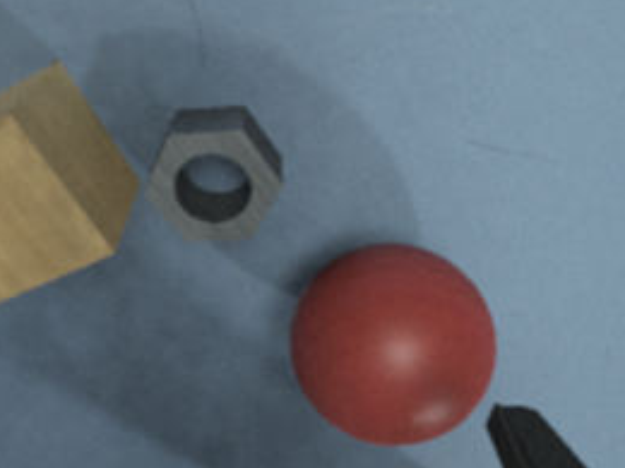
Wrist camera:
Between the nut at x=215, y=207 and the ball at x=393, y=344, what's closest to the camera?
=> The ball.
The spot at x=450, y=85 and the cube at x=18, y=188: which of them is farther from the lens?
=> The spot at x=450, y=85.
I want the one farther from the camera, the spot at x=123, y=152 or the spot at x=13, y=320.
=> The spot at x=13, y=320.
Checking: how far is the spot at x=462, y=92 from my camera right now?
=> 16.6 cm.
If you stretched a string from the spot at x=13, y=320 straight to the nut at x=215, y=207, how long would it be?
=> 9.0 cm.
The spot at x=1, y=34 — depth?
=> 14.9 cm.
